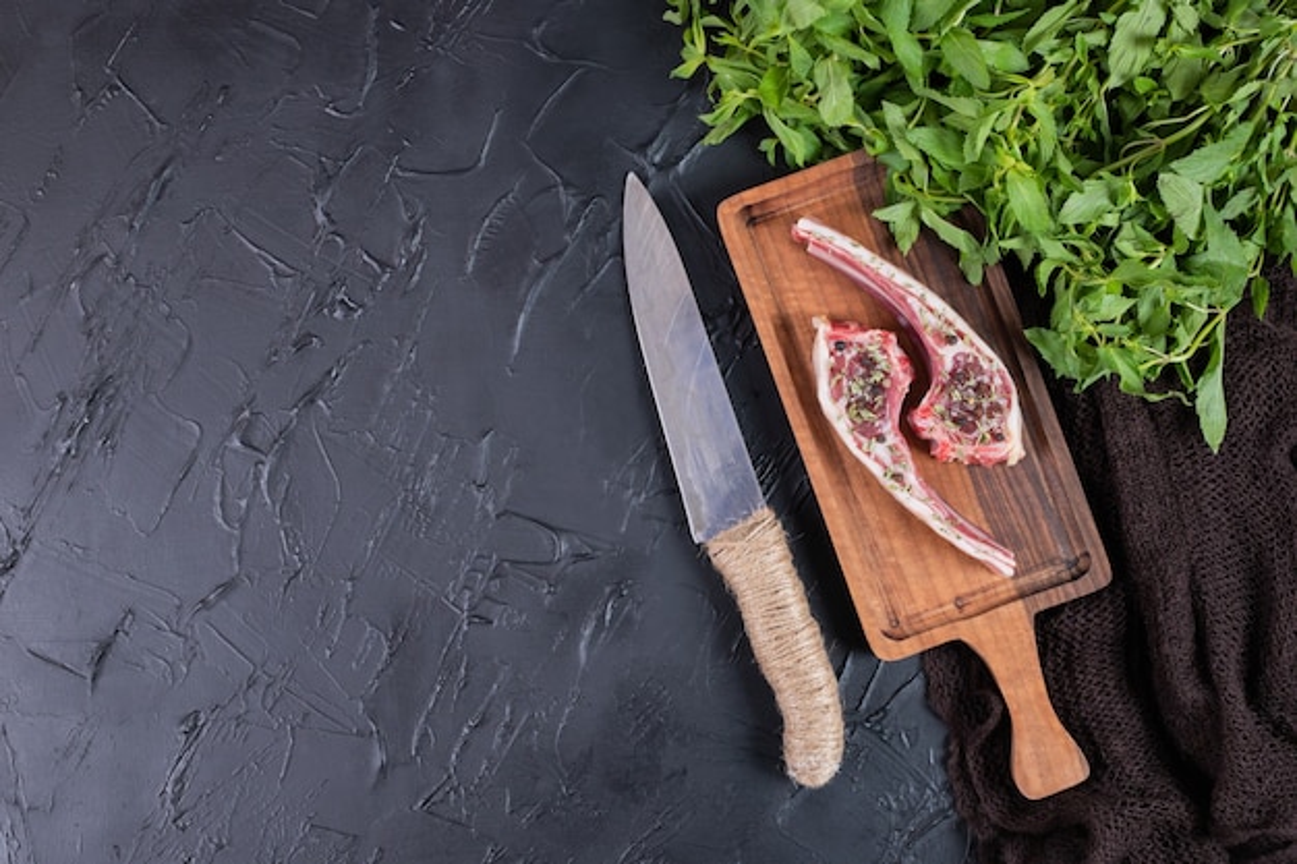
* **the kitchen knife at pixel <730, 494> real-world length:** 0.315 m
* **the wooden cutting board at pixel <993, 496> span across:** 0.123 m
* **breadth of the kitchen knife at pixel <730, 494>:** 0.039 m
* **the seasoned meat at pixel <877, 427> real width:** 0.045 m
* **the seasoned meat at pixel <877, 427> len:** 0.154 m
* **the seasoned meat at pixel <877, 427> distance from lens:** 0.906 m
